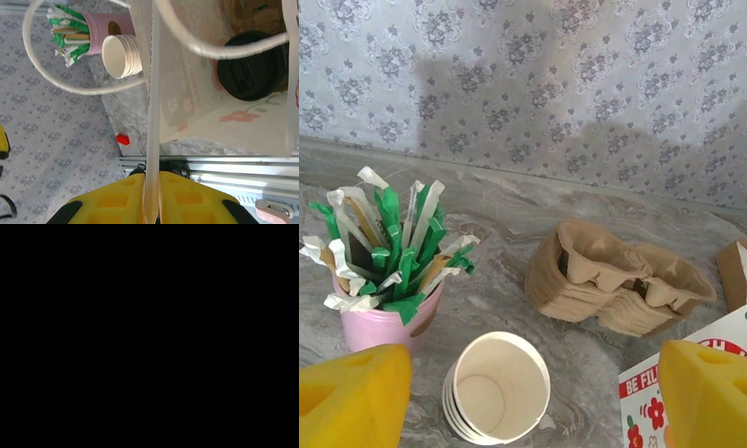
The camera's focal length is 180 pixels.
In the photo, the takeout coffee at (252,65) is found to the right of the gripper.
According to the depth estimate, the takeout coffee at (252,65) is 0.222 m from the camera.
